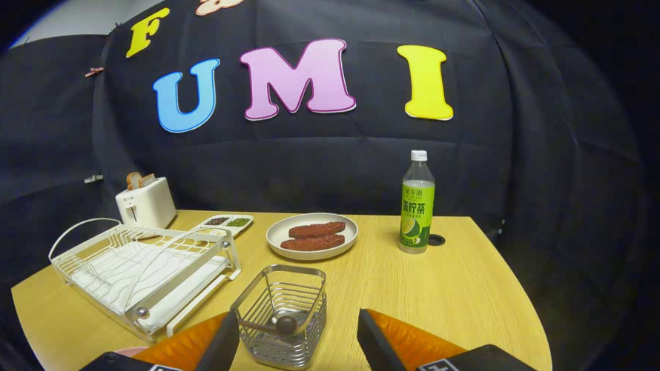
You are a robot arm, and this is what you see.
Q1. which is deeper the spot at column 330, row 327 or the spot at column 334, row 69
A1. The spot at column 334, row 69.

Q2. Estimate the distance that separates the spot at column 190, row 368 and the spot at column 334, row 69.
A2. 763mm.

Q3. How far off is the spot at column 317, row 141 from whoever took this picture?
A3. 699mm.

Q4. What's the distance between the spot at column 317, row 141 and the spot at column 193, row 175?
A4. 464mm.

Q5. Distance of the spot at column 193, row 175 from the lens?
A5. 771mm.

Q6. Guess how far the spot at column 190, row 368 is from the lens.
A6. 57mm.

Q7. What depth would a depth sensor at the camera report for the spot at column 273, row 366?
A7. 180mm.

